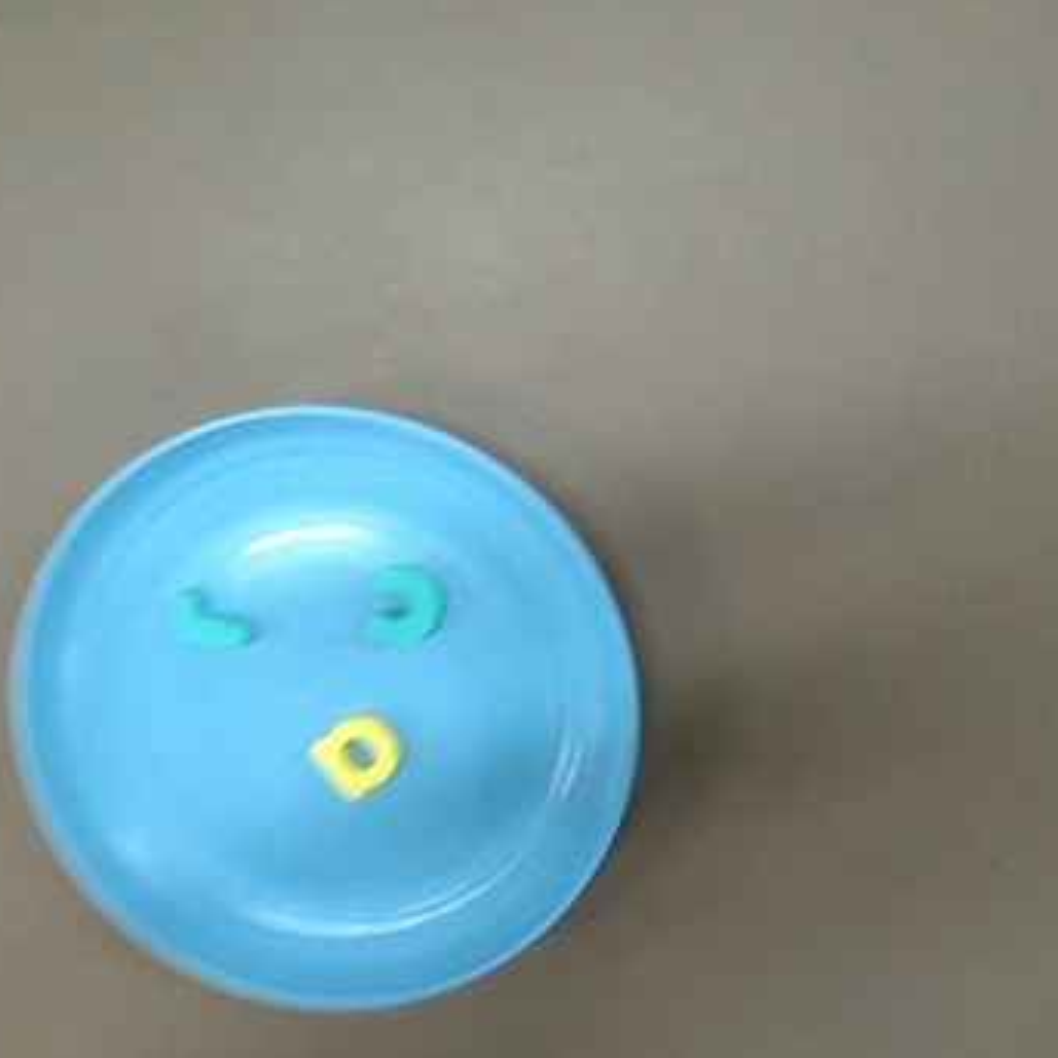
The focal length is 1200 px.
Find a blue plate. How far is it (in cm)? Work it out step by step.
Location: (328, 680)
Edges: (13, 707), (636, 707)
Span in the image = 636 − 13 = 623 px
True span ≈ 19.8 cm
Distance from the camera = focal length × true span ÷ span in the image = 1200 × 19.8 ÷ 623 = 38.1 cm
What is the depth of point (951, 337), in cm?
36.1
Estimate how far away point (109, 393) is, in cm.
37.8
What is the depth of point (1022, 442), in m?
0.367
